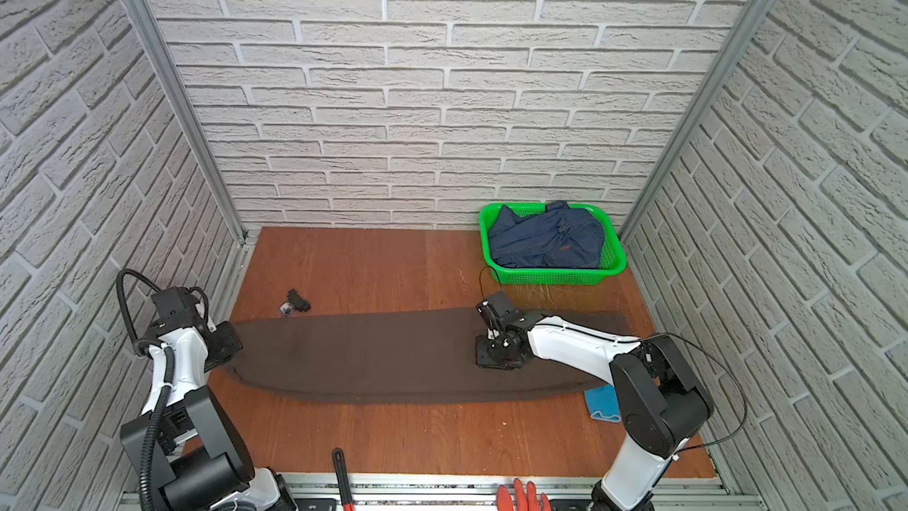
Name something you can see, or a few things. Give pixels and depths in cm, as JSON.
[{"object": "navy blue trousers", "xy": [563, 236], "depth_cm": 114.3}, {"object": "green plastic basket", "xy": [613, 261], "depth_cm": 110.3}]
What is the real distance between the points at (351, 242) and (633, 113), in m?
0.826
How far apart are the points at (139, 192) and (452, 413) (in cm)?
79.6
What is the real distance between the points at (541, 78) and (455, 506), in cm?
93.5
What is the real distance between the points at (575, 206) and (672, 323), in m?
0.410
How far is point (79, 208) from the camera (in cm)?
65.5
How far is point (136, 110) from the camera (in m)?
0.804
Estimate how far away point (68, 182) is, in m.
0.633
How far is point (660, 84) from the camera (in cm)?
93.5
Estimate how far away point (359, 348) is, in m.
0.996
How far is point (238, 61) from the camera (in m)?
0.889
